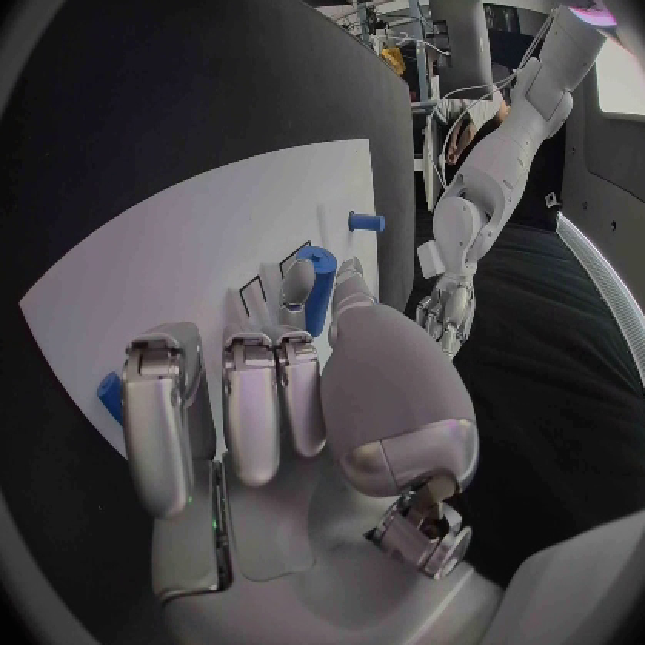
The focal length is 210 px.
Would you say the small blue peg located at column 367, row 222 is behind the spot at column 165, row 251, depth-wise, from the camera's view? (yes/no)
Yes.
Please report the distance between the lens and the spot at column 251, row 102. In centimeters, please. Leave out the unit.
11.6
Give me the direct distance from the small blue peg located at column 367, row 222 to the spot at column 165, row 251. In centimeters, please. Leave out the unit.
20.9
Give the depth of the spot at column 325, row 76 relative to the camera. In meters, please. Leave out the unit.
0.169
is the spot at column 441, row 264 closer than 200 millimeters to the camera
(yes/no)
No.
